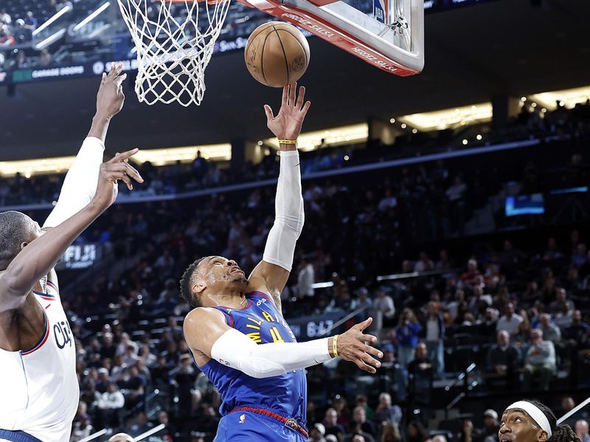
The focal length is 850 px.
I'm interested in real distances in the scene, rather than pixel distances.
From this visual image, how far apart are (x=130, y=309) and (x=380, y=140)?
25.8ft

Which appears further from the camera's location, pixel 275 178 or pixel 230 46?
pixel 275 178

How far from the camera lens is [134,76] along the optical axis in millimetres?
18625

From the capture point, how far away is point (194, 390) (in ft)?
37.7

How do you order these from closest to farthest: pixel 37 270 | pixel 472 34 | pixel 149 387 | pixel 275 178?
pixel 37 270
pixel 149 387
pixel 472 34
pixel 275 178

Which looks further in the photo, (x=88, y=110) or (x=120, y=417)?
(x=88, y=110)

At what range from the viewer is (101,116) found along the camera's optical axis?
12.5 feet

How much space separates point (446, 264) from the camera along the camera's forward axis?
51.8ft

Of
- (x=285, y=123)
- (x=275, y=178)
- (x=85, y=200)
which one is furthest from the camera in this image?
(x=275, y=178)

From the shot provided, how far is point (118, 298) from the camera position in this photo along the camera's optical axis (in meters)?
19.8

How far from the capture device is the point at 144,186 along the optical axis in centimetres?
2288

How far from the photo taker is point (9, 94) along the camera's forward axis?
20.1 meters

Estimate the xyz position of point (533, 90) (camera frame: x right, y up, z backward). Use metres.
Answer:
(5.63, 3.09, -20.11)

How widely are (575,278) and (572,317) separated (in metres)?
2.39

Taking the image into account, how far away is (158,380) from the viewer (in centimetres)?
1273

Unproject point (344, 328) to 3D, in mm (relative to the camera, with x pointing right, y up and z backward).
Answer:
(744, -1639, -12930)

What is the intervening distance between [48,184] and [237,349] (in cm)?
2109

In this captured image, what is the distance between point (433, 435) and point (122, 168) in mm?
7437

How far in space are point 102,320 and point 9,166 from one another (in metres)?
10.6

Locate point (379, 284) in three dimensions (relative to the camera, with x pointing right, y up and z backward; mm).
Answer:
(1589, -1201, -16047)

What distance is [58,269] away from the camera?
898 inches

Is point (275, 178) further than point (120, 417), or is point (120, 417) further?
point (275, 178)

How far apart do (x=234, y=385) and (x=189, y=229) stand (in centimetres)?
1764
